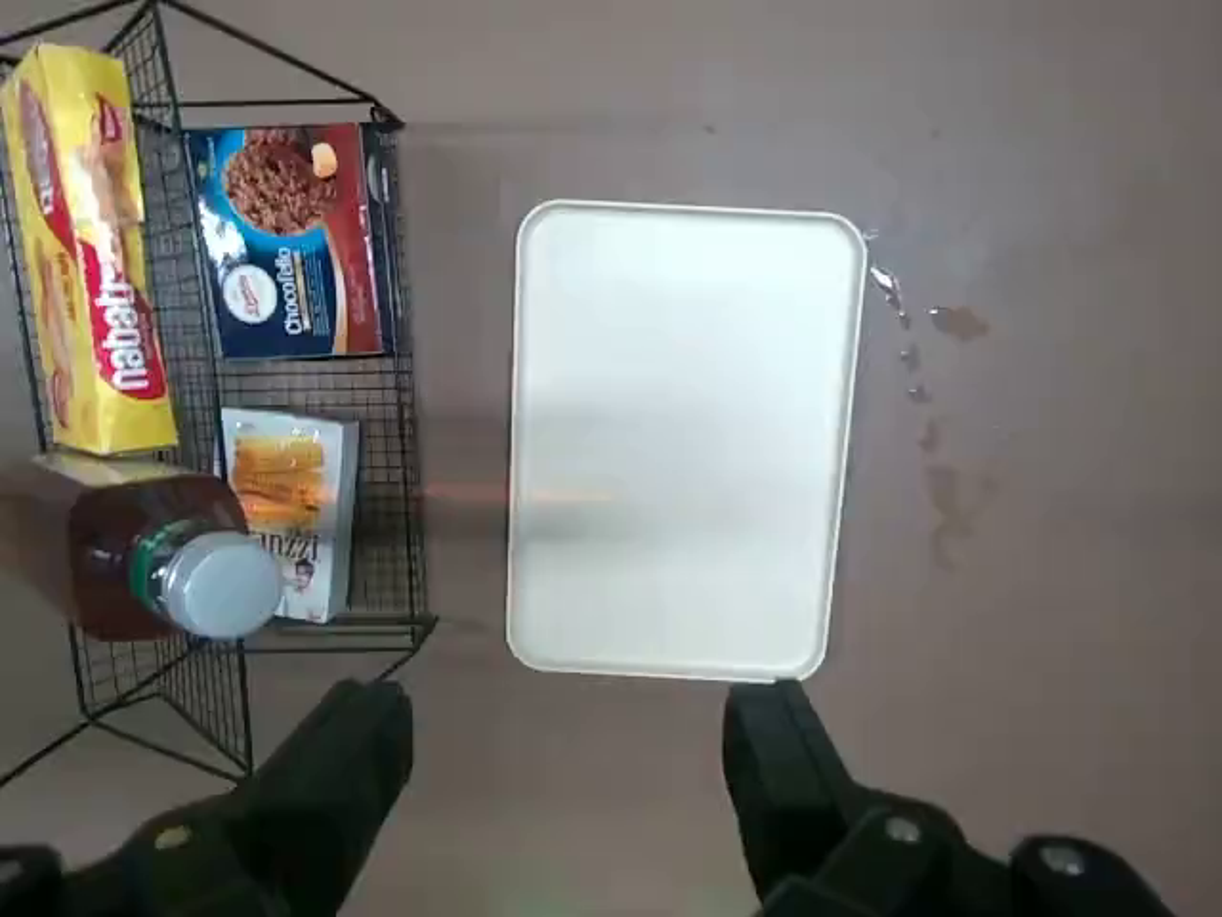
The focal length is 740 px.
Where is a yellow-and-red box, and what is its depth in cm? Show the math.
Location: (86, 249)
Edges: (57, 44), (114, 452)
Size in pixels = sqrt((114 - 57)^2 + (452 - 44)^2) = 412 px
True size: about 19.5 cm
Distance = focal length * true size / size in pixels = 740 * 19.5 / 412 = 35.0 cm
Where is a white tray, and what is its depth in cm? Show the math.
Location: (678, 438)
Edges: (670, 676), (694, 207)
Size in pixels = sqrt((694 - 670)^2 + (676 - 207)^2) = 470 px
True size: about 38.3 cm
Distance = focal length * true size / size in pixels = 740 * 38.3 / 470 = 60.3 cm
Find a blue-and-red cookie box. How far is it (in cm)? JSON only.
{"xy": [287, 237], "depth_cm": 51.2}
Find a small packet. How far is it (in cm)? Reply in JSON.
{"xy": [287, 509], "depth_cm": 55.9}
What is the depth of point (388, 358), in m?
0.586
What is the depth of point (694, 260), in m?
0.569
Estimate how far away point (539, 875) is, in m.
0.665
